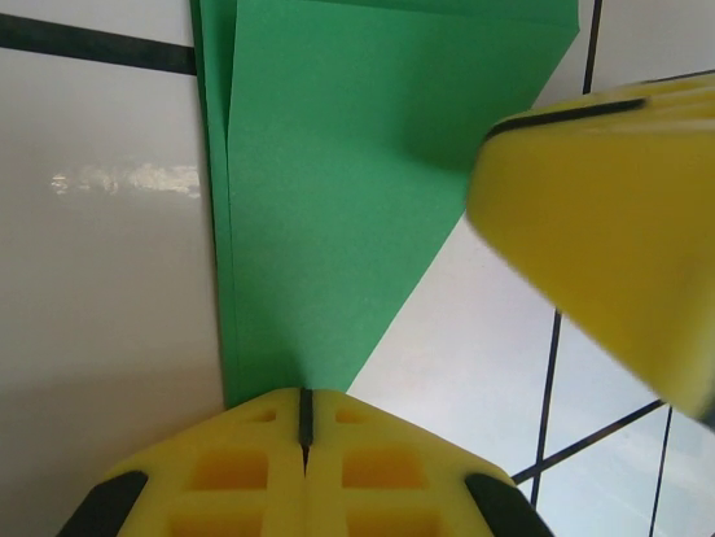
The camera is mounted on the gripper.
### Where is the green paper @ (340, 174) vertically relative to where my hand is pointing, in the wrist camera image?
Up 4.0 centimeters

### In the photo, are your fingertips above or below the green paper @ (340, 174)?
Below

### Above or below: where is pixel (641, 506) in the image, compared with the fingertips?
Below

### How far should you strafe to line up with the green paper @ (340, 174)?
Right 0.6 centimeters

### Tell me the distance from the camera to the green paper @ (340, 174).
9.1 centimeters

